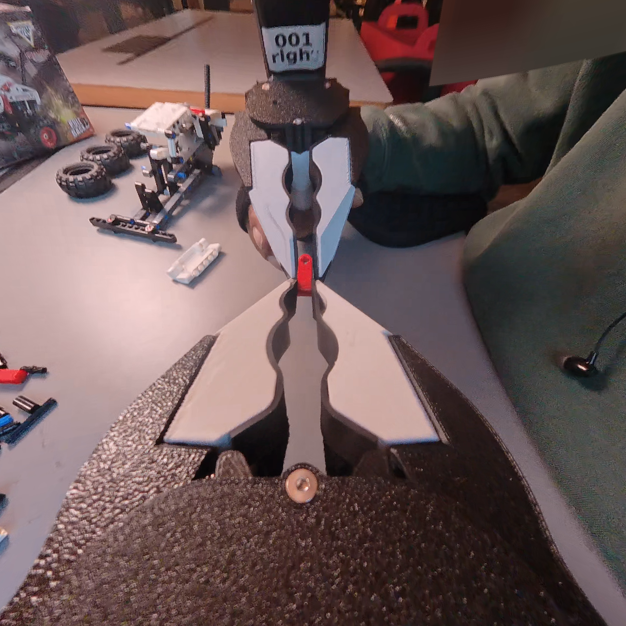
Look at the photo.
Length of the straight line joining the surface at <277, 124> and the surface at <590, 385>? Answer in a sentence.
I get 25.4 cm.
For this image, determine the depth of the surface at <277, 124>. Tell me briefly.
18.3 cm or so.
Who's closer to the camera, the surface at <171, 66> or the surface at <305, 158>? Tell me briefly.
The surface at <305, 158>, by the look of it.
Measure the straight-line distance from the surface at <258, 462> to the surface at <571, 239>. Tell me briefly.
Straight line: 25.4 cm.
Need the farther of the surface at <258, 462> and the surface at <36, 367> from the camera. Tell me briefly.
The surface at <36, 367>, I'd say.
